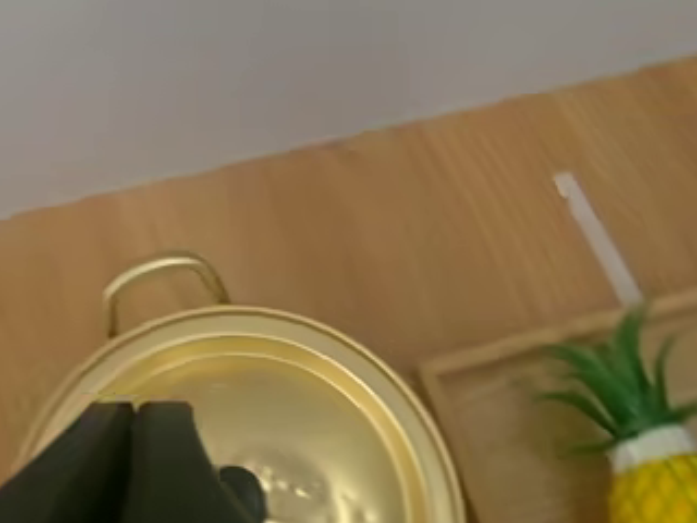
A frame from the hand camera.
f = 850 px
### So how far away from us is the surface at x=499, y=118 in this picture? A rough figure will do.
52 cm.

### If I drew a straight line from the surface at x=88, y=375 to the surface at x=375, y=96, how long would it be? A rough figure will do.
23 cm.

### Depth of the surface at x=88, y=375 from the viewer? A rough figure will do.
33 cm.

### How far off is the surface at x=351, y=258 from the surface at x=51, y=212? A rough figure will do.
17 cm.

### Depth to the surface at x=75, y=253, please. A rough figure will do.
44 cm.

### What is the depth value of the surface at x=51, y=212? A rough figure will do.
45 cm.

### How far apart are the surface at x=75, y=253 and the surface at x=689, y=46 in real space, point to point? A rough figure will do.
39 cm.

